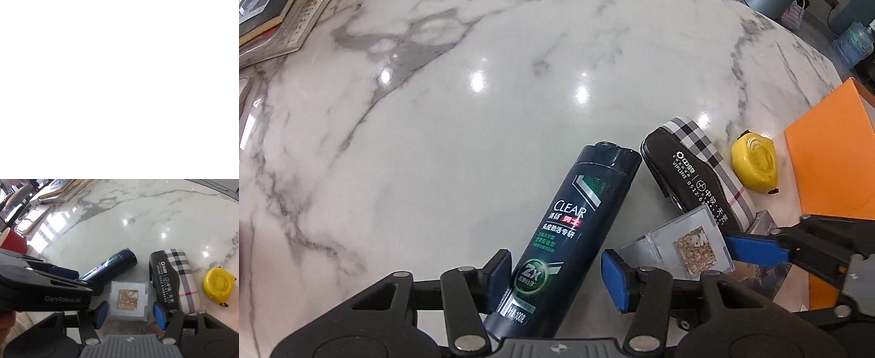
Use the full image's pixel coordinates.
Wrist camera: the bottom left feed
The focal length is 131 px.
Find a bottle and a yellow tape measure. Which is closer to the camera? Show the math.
Bottle: at (114, 264), depth ≈ 18.8 cm
Yellow tape measure: at (218, 285), depth ≈ 16.4 cm
Depths: 16.4 < 18.8
Closer to the camera: yellow tape measure
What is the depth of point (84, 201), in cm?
34.4
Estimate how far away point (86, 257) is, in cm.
24.7
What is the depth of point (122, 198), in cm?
31.5
